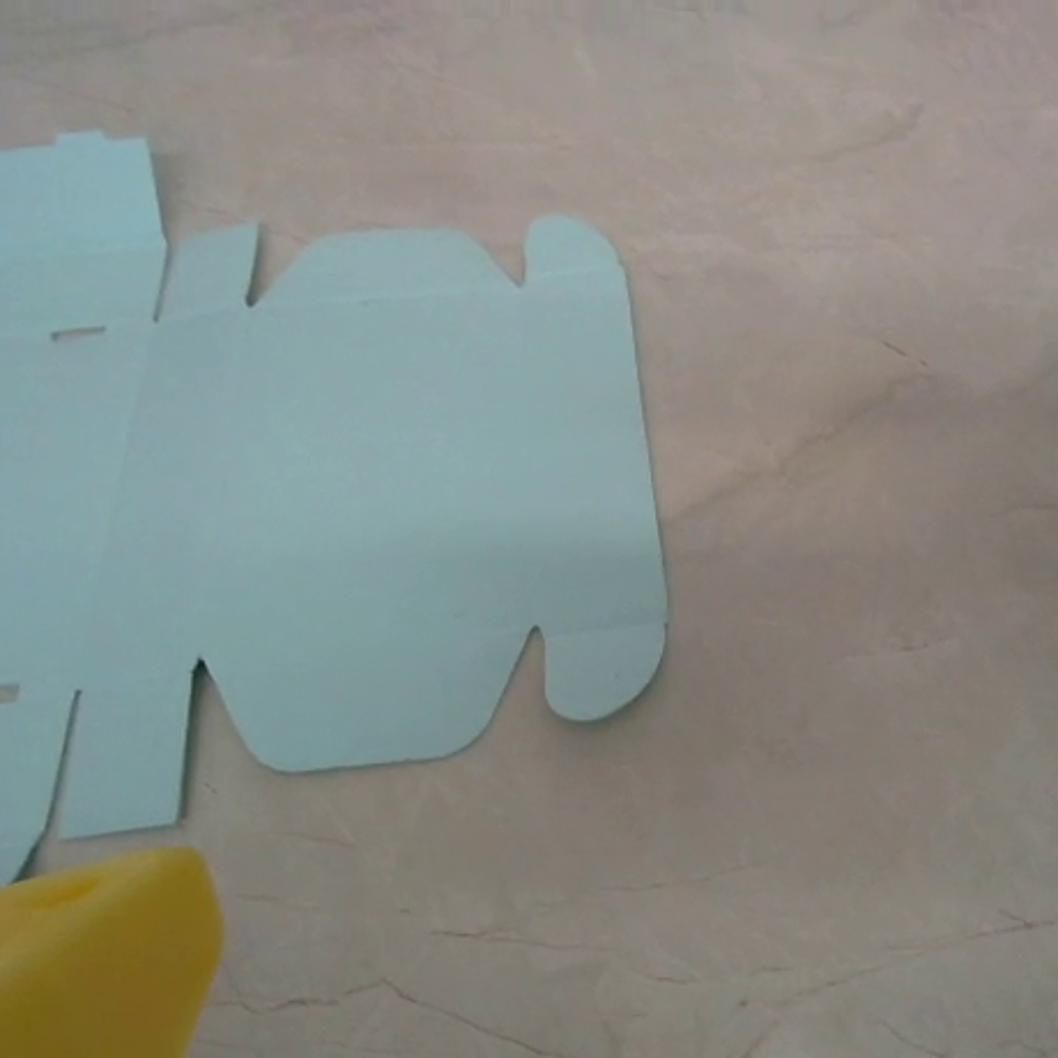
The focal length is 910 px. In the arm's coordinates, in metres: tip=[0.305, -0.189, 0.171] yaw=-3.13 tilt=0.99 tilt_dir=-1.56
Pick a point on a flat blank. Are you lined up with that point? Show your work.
Flat blank: at (376, 507)
Spot straight below the gripper: (661, 1010)
Offset right in the picture ≈ -0.092 m
Offset up in the picture ≈ 0.148 m
Picture right, in the arm's axes = (cos(yaw), sin(yaw)) = (cos(-3.13), sin(-3.13)) = (-1.000, -0.012)
Picture up, in the arm's axes = (-sin(yaw), cos(yaw)) = (0.012, -1.000)
Move = offset right × picture right + offset up × picture up = -0.092 × (-1.000, -0.012) + 0.148 × (0.012, -1.000) = (0.094, -0.147) m
Goal = tip + move = (0.305, -0.189) + (0.094, -0.147) = (0.399, -0.336) m
Distance to move = √(0.094² + (-0.147)²) = 0.174 m
Lined up (within 0.02 m)? 0.174 ≥ 0.02, so no
